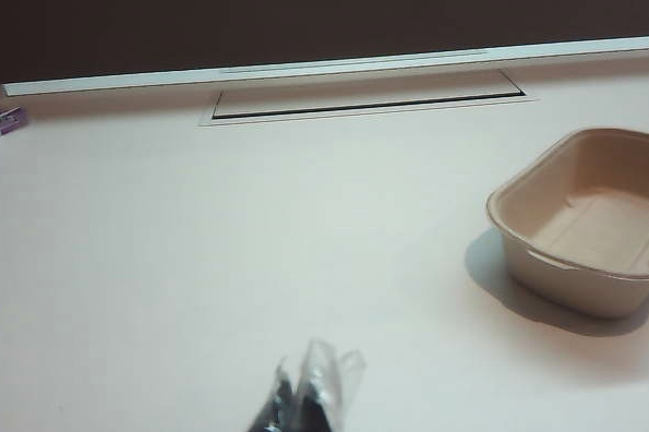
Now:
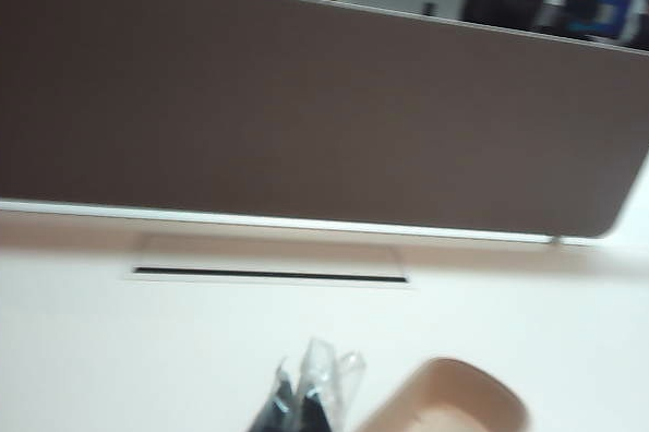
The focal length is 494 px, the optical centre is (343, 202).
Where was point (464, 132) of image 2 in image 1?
out of view
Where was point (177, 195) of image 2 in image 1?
[246, 47]
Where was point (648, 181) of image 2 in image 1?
out of view
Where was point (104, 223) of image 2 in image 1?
[177, 88]
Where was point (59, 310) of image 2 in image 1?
[136, 154]
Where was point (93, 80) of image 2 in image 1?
out of view
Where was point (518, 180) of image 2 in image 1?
out of view
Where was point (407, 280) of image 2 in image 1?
[525, 94]
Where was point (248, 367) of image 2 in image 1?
[343, 180]
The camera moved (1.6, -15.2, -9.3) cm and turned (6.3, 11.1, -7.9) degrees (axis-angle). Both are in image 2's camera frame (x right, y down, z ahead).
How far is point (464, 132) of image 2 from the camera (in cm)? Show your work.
In image 1: out of view, so can't triangulate
Estimated depth: about 75.8 cm
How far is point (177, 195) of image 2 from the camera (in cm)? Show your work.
In image 1: (246, 47)
Lens distortion: small
With the camera's turn undone = (246, 47) rotated by (-6.3, -11.1, 7.9) degrees = (166, 80)
Disparity in y = 80 - 195 = -115 px
Pixels from centre = 80 - 202 = -122 px
Depth = (focal length * move down - pixels from centre * move ahead) / disparity = (494 * (-15.2) - (-122) * (-9.3)) / (-115) = (-7508.8 - 1134.6) / (-115) = -8643.4 / (-115) = 75.2 cm
